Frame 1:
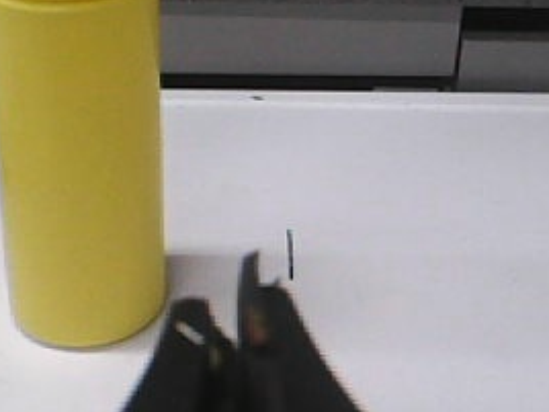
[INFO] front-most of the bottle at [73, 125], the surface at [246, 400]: the surface at [246, 400]
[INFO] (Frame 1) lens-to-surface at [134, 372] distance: 387 millimeters
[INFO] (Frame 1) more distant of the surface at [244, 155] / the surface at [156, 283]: the surface at [244, 155]
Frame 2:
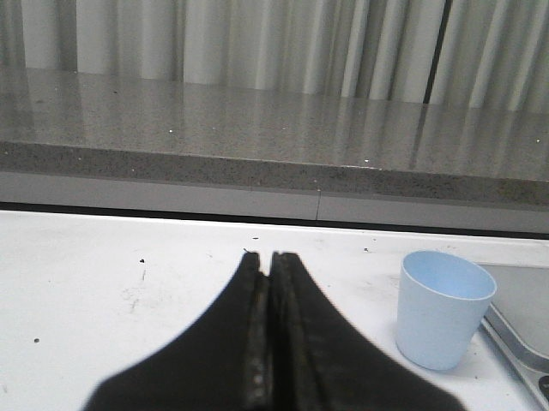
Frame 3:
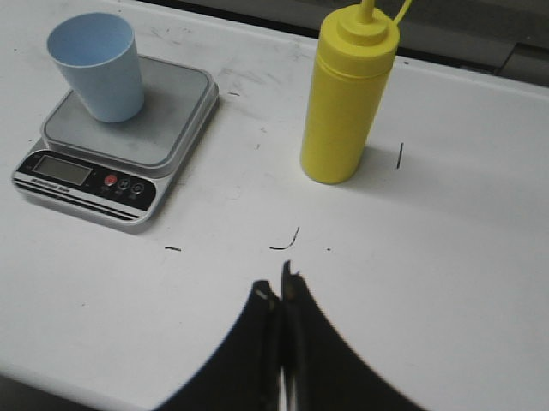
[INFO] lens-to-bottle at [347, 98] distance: 341 millimeters
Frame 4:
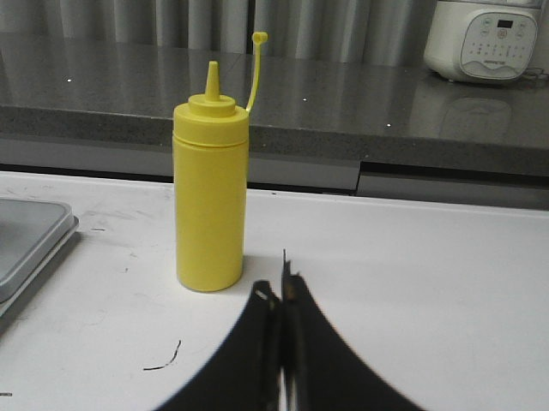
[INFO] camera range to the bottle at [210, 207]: 350 millimeters
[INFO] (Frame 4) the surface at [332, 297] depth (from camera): 400 millimeters
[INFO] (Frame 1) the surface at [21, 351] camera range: 394 millimeters
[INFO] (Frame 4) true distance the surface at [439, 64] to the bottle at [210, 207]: 805 millimeters
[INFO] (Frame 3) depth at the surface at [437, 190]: 450 millimeters
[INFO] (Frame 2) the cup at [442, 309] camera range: 338 millimeters
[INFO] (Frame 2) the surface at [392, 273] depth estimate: 509 millimeters
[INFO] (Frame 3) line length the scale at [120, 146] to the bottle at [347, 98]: 226 millimeters
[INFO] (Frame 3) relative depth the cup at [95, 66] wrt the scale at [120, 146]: -63 millimeters
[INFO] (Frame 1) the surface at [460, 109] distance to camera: 582 millimeters
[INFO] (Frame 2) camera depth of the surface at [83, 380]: 321 millimeters
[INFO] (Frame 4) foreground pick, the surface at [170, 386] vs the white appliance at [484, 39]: the surface at [170, 386]
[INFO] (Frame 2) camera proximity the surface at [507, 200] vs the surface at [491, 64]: the surface at [507, 200]
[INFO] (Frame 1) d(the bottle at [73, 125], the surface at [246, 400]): 264 millimeters
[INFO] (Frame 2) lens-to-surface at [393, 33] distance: 1003 millimeters
